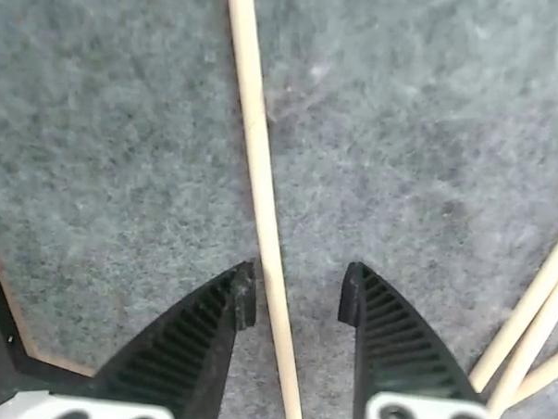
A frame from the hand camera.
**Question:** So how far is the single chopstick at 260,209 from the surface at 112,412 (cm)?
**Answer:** ~6.1 cm.

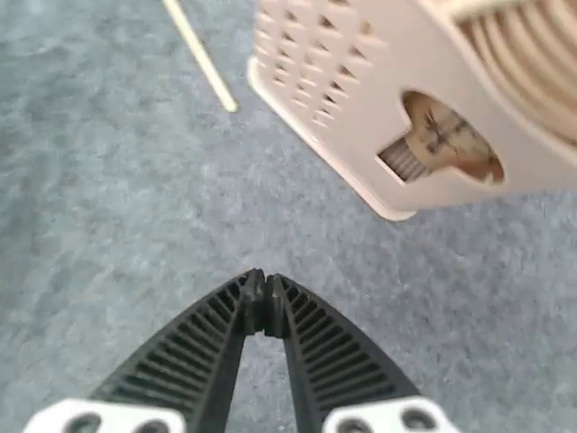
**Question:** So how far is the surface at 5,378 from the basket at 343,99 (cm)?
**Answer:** ~23.4 cm.

